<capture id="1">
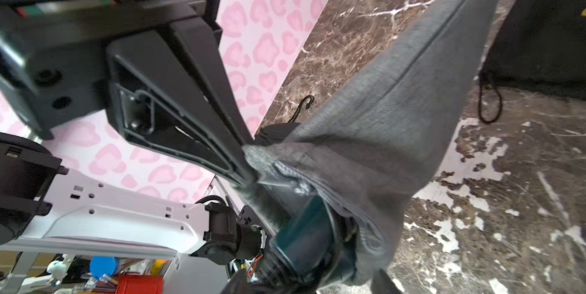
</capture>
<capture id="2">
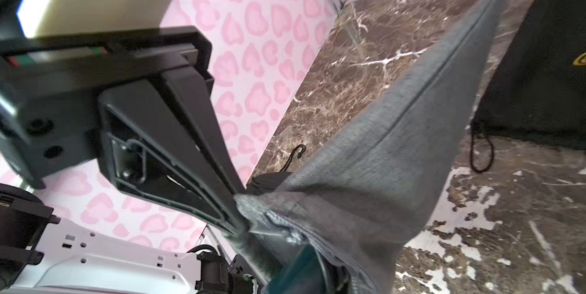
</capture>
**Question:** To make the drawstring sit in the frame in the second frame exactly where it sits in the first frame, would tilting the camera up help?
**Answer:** No

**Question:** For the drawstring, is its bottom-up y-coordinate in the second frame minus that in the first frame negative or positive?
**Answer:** Negative

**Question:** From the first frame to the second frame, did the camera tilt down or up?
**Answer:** Up

